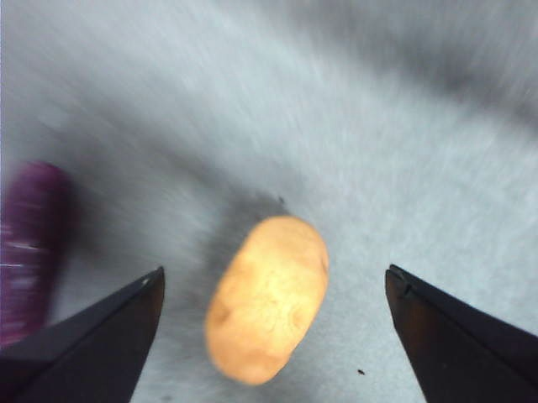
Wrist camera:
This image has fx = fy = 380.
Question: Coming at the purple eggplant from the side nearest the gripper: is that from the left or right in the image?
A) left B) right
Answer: B

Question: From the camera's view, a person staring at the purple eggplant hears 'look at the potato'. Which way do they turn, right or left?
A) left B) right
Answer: B

